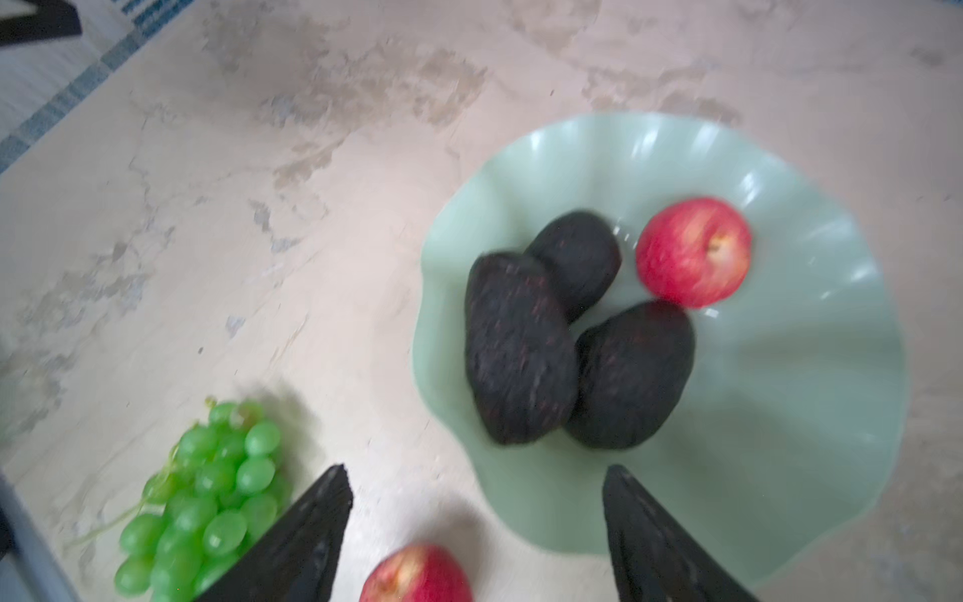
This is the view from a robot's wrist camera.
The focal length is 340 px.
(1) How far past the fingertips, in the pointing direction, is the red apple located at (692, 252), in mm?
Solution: About 105 mm.
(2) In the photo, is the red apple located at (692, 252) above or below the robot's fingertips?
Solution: Above.
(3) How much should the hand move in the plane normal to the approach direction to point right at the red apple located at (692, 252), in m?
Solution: Right 0.116 m / up 0.027 m.
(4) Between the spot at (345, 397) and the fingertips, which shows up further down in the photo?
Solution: The fingertips.
